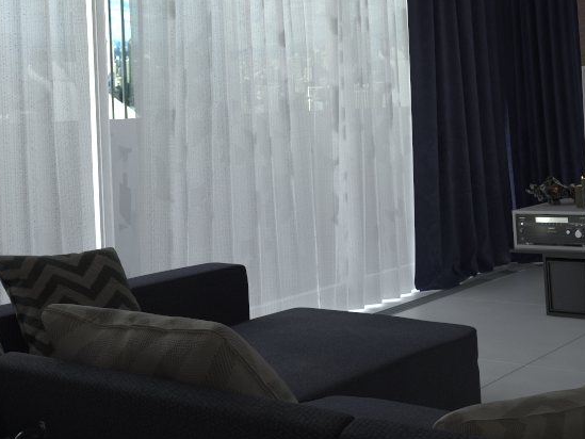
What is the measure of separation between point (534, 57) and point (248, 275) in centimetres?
276

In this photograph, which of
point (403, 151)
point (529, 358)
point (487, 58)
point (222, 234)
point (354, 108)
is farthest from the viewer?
point (487, 58)

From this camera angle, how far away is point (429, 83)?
5.50 meters

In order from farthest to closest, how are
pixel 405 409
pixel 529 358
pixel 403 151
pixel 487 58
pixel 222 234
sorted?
pixel 487 58 > pixel 403 151 > pixel 222 234 > pixel 529 358 > pixel 405 409

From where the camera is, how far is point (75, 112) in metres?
3.74

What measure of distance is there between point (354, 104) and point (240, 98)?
0.86m

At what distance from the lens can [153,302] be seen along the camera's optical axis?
10.6 ft

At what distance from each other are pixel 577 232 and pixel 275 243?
1456 mm

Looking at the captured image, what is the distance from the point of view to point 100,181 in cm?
395

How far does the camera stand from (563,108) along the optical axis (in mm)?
6012

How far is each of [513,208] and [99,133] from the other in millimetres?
3294

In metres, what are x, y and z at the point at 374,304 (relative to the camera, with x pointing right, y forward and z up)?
(0.44, 5.17, -0.45)

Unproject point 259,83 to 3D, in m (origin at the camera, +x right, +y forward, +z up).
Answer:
(-0.16, 4.47, 0.64)

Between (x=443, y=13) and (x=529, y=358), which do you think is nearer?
(x=529, y=358)

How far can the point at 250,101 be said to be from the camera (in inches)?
172

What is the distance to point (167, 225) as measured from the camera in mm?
4026

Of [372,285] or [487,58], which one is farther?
[487,58]

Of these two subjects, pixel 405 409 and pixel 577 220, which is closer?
pixel 405 409

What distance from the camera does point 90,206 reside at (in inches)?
150

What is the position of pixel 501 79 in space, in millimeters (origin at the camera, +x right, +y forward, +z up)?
(1411, 6239, 935)

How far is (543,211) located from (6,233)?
2534 millimetres

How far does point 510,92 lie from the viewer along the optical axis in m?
6.25

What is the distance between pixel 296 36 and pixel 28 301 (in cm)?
231
